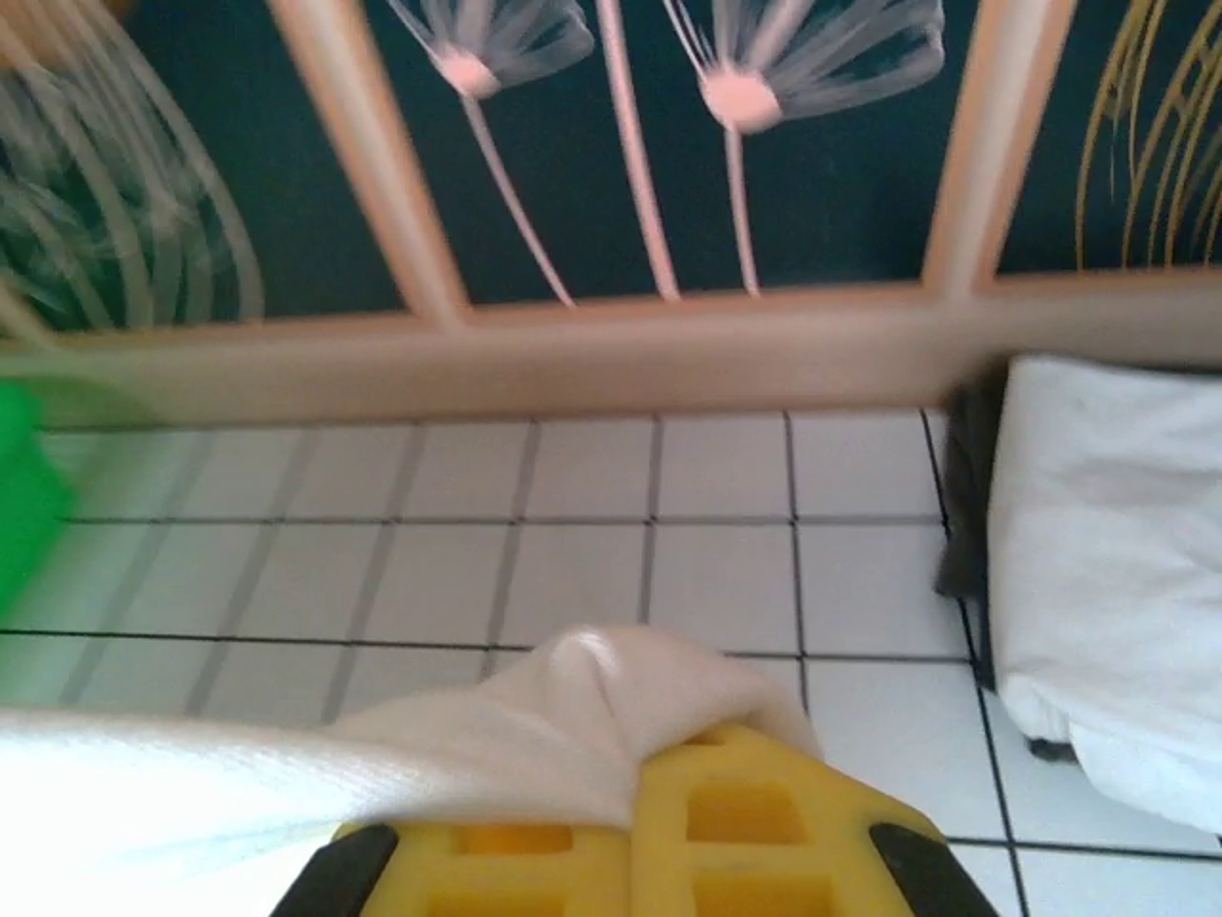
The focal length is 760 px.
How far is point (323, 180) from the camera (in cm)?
46.4
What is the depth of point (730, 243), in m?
0.475
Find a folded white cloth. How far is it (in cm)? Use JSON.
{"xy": [1117, 575], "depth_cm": 37.0}
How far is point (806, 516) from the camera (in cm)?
52.3
